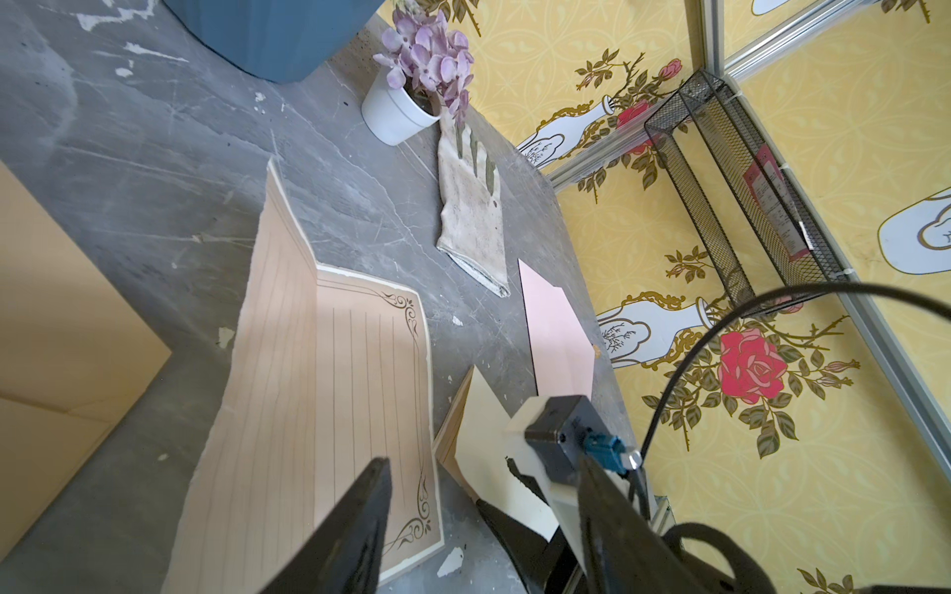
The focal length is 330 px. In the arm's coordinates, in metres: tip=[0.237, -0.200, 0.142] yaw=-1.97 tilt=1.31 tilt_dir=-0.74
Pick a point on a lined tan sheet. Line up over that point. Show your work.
Lined tan sheet: pixel (325, 403)
Going straight down, the gripper lands at: (263, 512)
Gap right in the picture ~ 0.015 m
Gap up in the picture ~ 0.054 m
Picture right, in the arm's axes = (cos(yaw), sin(yaw)) = (cos(-1.97), sin(-1.97)) = (-0.389, -0.921)
Picture up, in the arm's axes = (-sin(yaw), cos(yaw)) = (0.921, -0.389)
Move = gap right * picture right + gap up * picture up = 0.015 * (-0.389, -0.921) + 0.054 * (0.921, -0.389) = (0.044, -0.035) m
Goal = tip + move = (0.237, -0.200) + (0.044, -0.035) = (0.281, -0.235) m
Distance to move = sqrt(0.044**2 + (-0.035)**2) = 0.056 m
Lined up before moving (within 0.02 m)? 0.056 >= 0.02, so no
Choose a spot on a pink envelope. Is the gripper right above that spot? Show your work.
Pink envelope: pixel (562, 353)
Going straight down, the gripper lands at: (263, 512)
Gap right in the picture ~ 0.361 m
Gap up in the picture ~ 0.225 m
Picture right, in the arm's axes = (cos(yaw), sin(yaw)) = (cos(-1.97), sin(-1.97)) = (-0.389, -0.921)
Picture up, in the arm's axes = (-sin(yaw), cos(yaw)) = (0.921, -0.389)
Move = gap right * picture right + gap up * picture up = 0.361 * (-0.389, -0.921) + 0.225 * (0.921, -0.389) = (0.067, -0.420) m
Goal = tip + move = (0.237, -0.200) + (0.067, -0.420) = (0.304, -0.620) m
Distance to move = sqrt(0.067**2 + (-0.420)**2) = 0.425 m
Lined up (within 0.02 m)? 0.425 >= 0.02, so no
